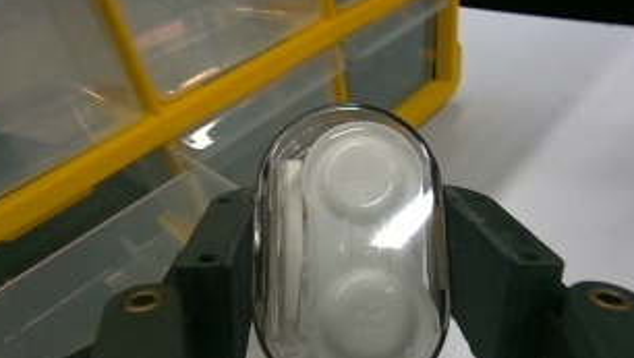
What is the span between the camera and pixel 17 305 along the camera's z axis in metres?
0.188

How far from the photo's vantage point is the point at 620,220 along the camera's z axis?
0.874 feet

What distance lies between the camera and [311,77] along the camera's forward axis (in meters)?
0.261

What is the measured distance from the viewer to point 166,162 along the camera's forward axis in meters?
0.214

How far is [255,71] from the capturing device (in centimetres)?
23.4

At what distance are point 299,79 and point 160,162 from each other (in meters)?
0.092

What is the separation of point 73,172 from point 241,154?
94 millimetres

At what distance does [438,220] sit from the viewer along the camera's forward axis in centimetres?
8.5

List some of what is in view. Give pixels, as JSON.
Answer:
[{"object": "clear case", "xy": [349, 253]}, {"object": "open clear drawer", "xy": [69, 274]}]

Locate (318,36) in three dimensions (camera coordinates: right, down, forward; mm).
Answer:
(0, -81, 256)

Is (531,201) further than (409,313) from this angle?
Yes

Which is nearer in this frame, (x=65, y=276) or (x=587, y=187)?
(x=65, y=276)

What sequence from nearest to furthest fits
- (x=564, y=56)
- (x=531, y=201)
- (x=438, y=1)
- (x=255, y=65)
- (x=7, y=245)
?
(x=7, y=245) < (x=255, y=65) < (x=531, y=201) < (x=438, y=1) < (x=564, y=56)

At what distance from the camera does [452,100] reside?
0.396 metres

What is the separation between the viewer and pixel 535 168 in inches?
12.31

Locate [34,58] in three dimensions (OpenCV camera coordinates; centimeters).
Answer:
(-10.6, -4.5, 16.6)

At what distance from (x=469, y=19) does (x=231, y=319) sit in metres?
0.535

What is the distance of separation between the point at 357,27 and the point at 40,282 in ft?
0.712
